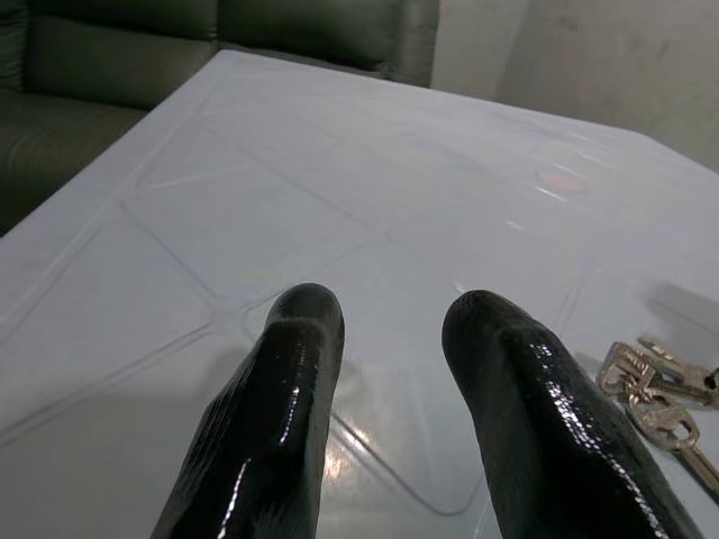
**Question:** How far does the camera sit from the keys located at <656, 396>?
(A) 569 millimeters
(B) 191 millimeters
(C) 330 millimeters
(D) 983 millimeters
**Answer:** (B)

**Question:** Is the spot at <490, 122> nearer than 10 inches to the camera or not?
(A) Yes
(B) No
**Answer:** (B)

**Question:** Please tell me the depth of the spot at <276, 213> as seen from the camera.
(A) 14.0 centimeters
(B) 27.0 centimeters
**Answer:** (B)

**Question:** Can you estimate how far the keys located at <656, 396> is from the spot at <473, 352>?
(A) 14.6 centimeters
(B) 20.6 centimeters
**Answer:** (A)

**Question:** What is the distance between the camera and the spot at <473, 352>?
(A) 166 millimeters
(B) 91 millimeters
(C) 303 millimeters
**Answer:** (B)

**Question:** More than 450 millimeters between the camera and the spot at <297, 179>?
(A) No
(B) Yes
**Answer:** (A)

